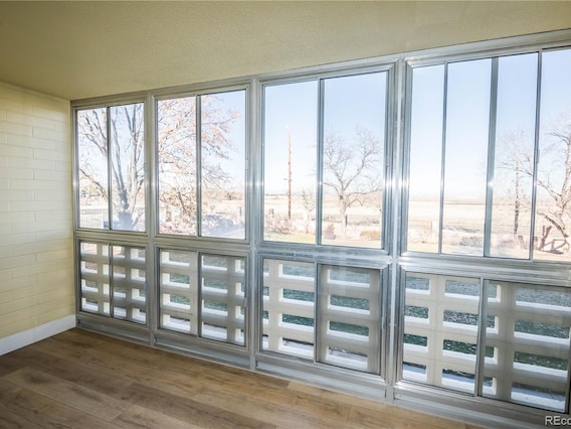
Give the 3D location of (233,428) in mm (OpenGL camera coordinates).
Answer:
(-354, -1469, -2023)

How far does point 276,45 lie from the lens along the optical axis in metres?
2.09

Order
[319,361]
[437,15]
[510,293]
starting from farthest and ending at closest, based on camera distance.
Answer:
[319,361]
[510,293]
[437,15]

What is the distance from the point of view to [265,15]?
5.69 ft

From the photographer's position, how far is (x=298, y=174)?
258cm

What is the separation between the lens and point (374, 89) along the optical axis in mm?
2303

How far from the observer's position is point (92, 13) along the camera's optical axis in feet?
5.74

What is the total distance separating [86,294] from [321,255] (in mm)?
2955

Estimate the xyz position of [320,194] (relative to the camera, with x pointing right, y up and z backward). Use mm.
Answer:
(297, 166, -2495)

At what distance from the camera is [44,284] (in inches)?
129

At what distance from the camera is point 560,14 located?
1.67m

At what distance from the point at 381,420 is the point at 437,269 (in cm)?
116

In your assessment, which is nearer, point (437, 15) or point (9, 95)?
point (437, 15)

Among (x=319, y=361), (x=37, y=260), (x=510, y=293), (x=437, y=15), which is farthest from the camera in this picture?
(x=37, y=260)

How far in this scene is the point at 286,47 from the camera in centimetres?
211

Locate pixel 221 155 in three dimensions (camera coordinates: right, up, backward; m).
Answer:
(-0.61, 0.57, -2.85)

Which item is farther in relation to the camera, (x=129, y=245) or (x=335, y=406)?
(x=129, y=245)

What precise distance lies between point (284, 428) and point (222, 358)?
104cm

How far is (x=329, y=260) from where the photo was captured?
2.46 metres

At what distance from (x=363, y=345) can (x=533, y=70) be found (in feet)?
7.63

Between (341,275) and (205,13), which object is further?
(341,275)

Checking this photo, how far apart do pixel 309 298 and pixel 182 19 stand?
223cm

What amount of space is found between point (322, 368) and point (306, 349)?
197 mm
